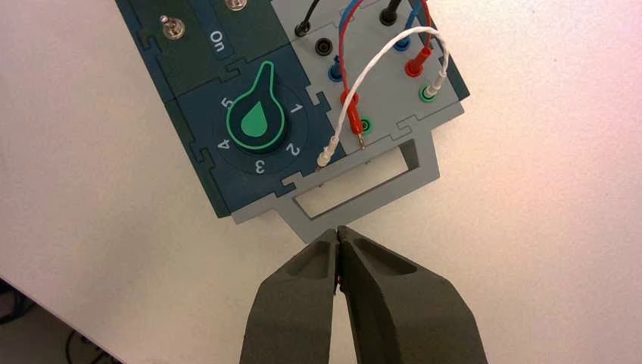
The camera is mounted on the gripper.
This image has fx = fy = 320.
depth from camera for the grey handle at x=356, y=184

Approx. 33.2 cm.

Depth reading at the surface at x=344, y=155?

Approx. 24.6 cm.

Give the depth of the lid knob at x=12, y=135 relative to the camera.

No lid knob visible.

